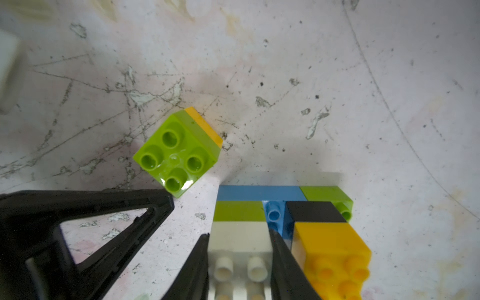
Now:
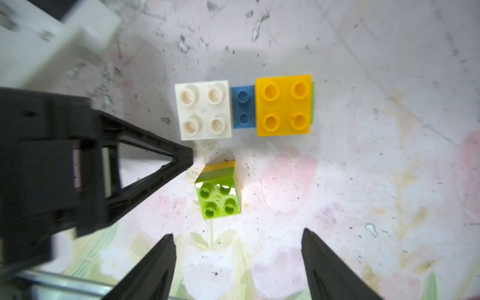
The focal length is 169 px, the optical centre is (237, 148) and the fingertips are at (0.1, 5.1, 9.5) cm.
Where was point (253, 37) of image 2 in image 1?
[308, 135]
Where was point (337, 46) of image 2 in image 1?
[400, 146]
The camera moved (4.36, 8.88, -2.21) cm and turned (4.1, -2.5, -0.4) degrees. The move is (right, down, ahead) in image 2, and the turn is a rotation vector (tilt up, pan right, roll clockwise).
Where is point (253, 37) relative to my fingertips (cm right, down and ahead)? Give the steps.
Match in image 1: (308, 135)
Lens distortion: small
Without the rotation = (308, 135) rotated by (-4.1, 2.5, 0.4) degrees = (317, 148)
Disparity in y = 148 - 37 = 111 px
Pixels from centre = 148 - 148 = 0 px
Depth = (focal length * move down - pixels from centre * move ahead) / disparity = (169 * 8.88 - 0 * (-2.21)) / 111 = (1500.72 - 0) / 111 = 1500.72 / 111 = 13.5 cm
Right of the camera ≈ 1.3 cm
Down from the camera ≈ -8.3 cm
Offset = (right, down, depth) - fingertips = (1.3, -8.3, 13.5) - (0.1, 5.1, 9.5) = (1.2, -13.4, 4.0) cm
Would the fingertips close on that exact spot? no
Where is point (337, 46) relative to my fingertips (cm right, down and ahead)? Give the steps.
Match in image 1: (400, 146)
Lens distortion: small
Without the rotation = (400, 146) rotated by (-4.1, 2.5, 0.4) degrees = (415, 160)
Disparity in y = 160 - 46 = 114 px
Pixels from centre = 160 - 148 = 12 px
Depth = (focal length * move down - pixels from centre * move ahead) / disparity = (169 * 8.88 - 12 * (-2.21)) / 114 = (1500.72 - (-26.52)) / 114 = 1527.24 / 114 = 13.4 cm
Right of the camera ≈ 8.0 cm
Down from the camera ≈ -7.5 cm
Offset = (right, down, depth) - fingertips = (8.0, -7.5, 13.4) - (0.1, 5.1, 9.5) = (7.9, -12.6, 3.9) cm
Would the fingertips close on that exact spot? no
